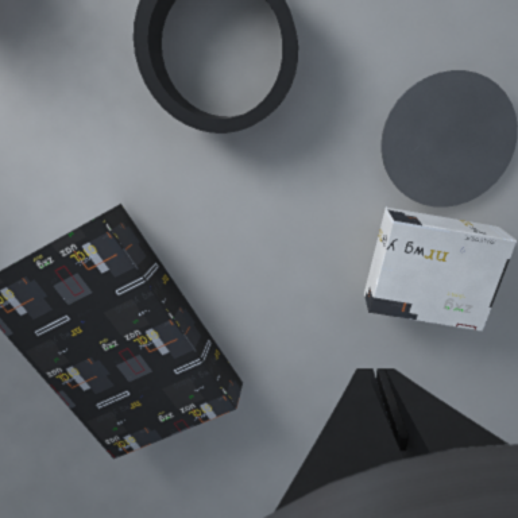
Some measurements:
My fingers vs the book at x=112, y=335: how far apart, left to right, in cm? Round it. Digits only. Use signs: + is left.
15
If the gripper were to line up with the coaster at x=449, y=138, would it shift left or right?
right
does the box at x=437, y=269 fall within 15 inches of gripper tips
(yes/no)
Yes
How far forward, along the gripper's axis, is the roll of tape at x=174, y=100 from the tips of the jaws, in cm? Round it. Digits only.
18
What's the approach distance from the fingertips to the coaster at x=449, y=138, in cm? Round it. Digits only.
19
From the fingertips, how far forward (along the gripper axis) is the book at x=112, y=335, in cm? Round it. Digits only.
18
